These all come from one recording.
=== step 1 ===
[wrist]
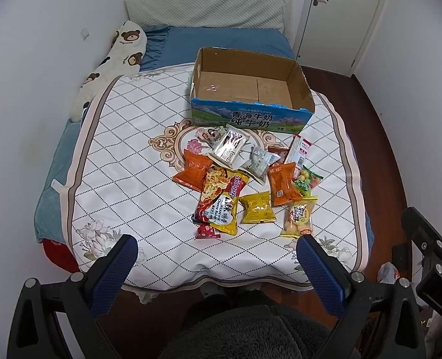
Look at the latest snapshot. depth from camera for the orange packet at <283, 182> 0.417 m
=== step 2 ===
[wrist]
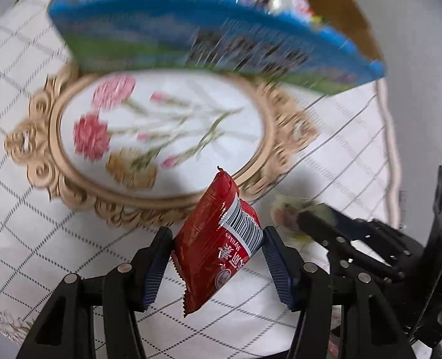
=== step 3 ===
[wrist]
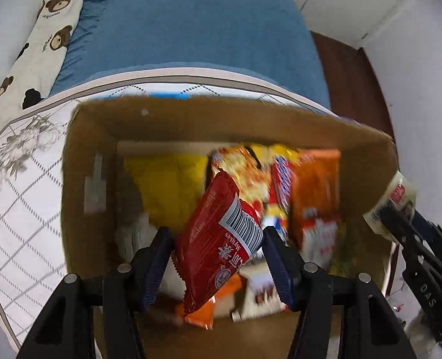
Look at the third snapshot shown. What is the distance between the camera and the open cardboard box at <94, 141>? 0.144 m
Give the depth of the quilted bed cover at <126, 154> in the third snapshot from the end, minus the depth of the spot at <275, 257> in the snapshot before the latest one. 0.310 m
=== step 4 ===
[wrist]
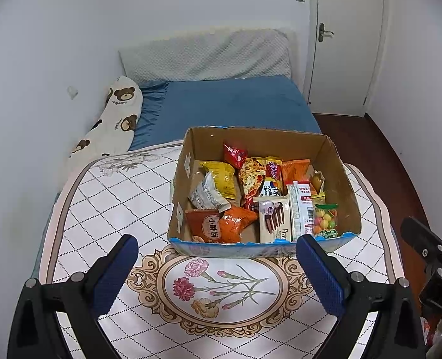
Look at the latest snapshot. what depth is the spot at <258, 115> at 1.105 m
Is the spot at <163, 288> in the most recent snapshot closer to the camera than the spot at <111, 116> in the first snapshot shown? yes
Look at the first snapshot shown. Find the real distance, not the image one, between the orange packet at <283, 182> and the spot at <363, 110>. 1.865 m
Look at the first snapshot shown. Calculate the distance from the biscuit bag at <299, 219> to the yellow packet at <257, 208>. 0.095 m
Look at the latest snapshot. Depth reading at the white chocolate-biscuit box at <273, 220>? 0.341 m
